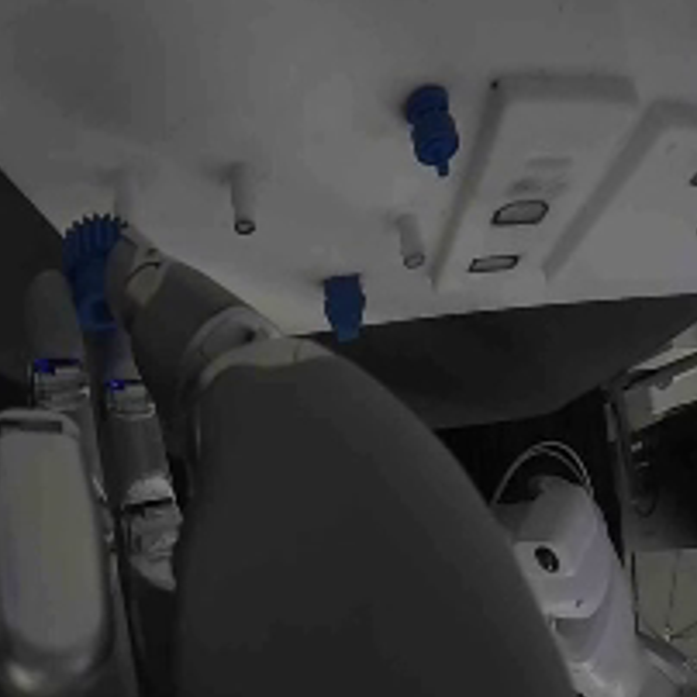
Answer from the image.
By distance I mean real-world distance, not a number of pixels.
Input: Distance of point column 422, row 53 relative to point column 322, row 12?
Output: Roughly 3.2 centimetres.
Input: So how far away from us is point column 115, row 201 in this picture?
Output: Roughly 14.4 centimetres.
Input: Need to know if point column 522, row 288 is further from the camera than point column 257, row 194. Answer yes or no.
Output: Yes.
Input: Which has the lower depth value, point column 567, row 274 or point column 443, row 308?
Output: Point column 567, row 274.
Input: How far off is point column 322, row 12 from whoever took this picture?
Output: Roughly 11.1 centimetres.
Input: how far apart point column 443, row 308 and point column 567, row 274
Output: Roughly 7.5 centimetres.
